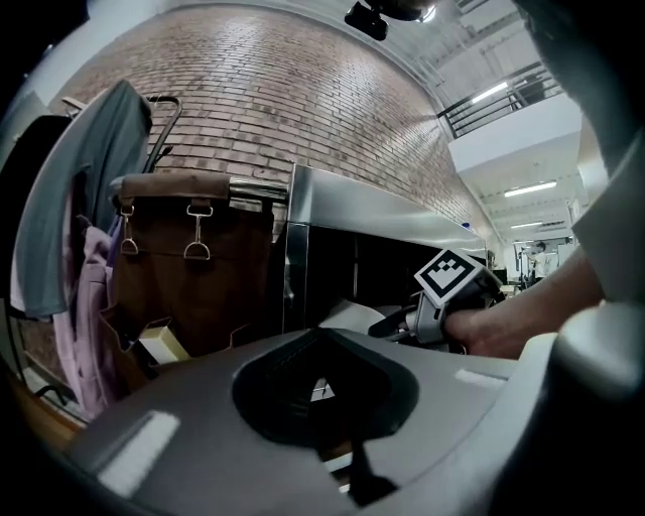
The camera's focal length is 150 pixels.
the surface at (425, 151) / the brown bag at pixel (185, 272) distance (inches): 86.5
more distant: the surface at (276, 199) or the surface at (423, 135): surface at (423, 135)
the surface at (294, 199) distance to camera (inches): 6.5
